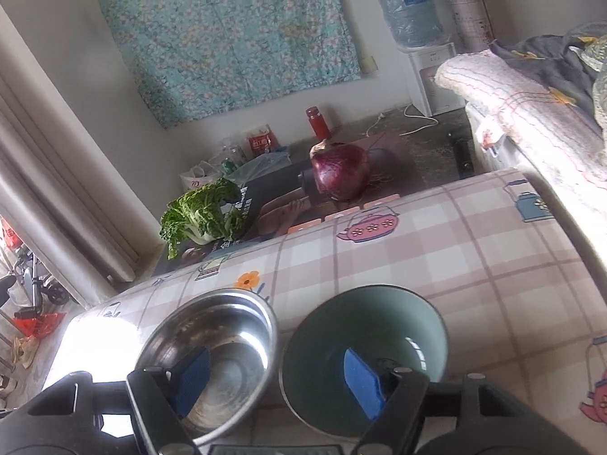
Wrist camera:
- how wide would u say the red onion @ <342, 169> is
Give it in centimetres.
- approximately 8.7cm
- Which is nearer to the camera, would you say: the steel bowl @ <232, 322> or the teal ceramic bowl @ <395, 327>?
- the teal ceramic bowl
